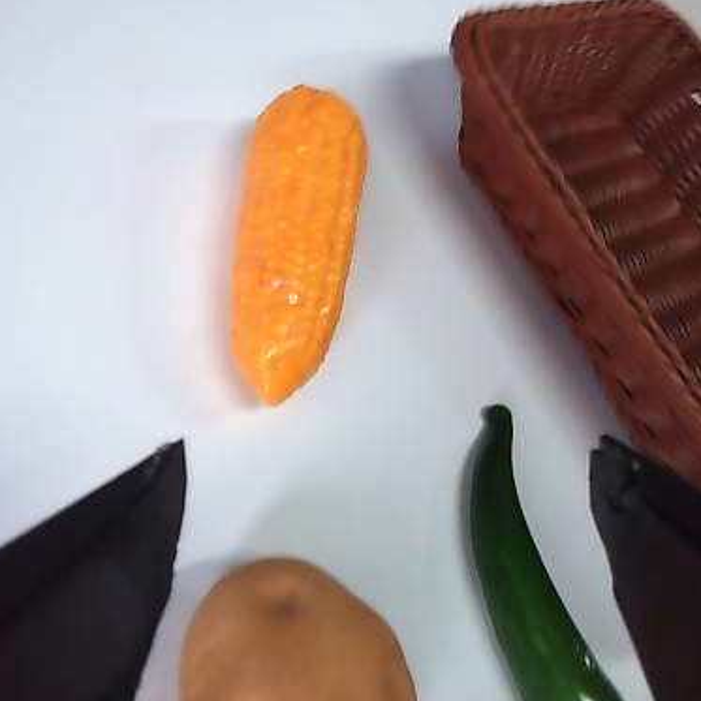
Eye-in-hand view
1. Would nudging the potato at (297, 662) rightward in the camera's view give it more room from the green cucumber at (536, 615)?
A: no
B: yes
A
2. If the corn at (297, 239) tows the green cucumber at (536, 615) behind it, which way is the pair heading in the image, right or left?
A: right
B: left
B
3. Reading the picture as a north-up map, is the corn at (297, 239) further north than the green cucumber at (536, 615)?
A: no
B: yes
B
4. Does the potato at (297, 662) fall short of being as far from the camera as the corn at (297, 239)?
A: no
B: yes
B
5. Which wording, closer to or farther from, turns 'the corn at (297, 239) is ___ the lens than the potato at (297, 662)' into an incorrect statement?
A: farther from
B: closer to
B
